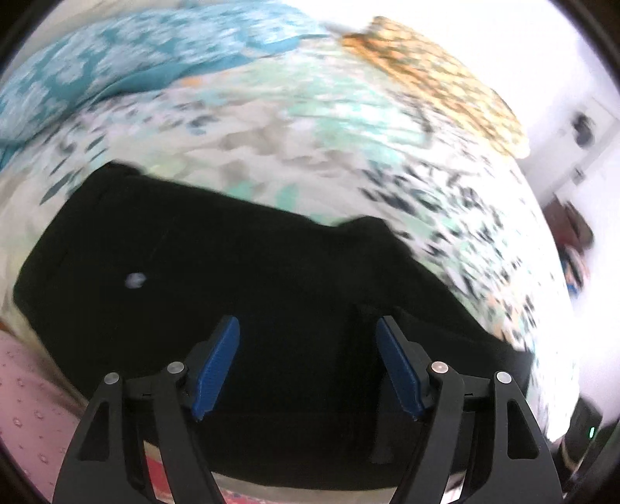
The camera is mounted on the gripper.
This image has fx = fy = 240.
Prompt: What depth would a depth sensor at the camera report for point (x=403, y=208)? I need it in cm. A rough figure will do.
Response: Roughly 33 cm

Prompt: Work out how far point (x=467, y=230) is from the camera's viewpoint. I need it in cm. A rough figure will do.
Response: Roughly 38 cm

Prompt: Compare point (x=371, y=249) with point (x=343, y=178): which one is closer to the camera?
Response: Point (x=371, y=249)

